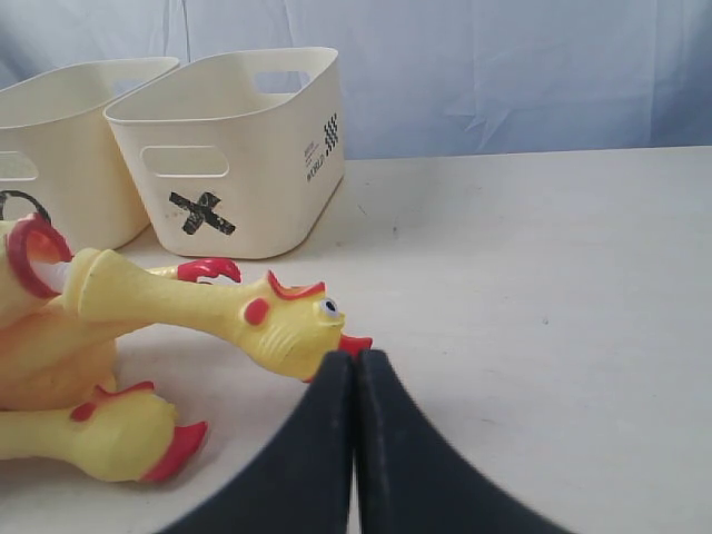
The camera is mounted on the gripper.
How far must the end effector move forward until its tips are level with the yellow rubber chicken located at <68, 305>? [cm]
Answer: 16.7 cm.
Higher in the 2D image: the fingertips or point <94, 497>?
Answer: The fingertips.
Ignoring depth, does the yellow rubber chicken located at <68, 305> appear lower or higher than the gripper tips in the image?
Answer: Higher.
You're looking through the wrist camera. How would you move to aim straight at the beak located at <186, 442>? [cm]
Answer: Left 9.9 cm and down 15.6 cm.
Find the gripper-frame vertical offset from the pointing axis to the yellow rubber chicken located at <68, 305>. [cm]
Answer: Down 6.3 cm.
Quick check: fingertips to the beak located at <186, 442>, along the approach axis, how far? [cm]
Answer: 16.9 cm.
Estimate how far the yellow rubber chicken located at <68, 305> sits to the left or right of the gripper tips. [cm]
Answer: Left 15.1 cm.
